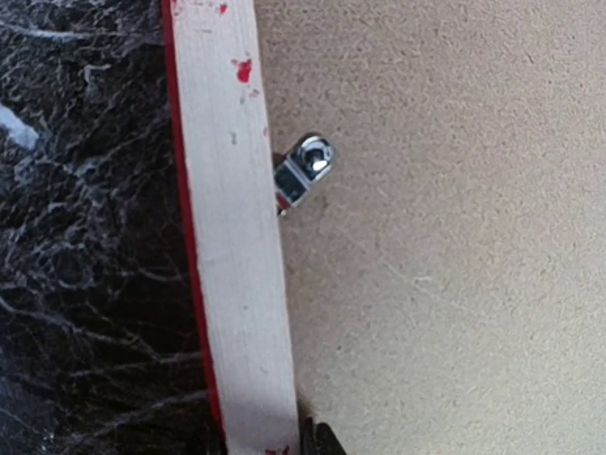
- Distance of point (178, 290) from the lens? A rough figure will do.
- Around 95 millimeters.
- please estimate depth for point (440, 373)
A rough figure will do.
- 112 millimeters, roughly.
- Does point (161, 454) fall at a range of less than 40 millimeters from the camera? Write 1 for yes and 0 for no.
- 0
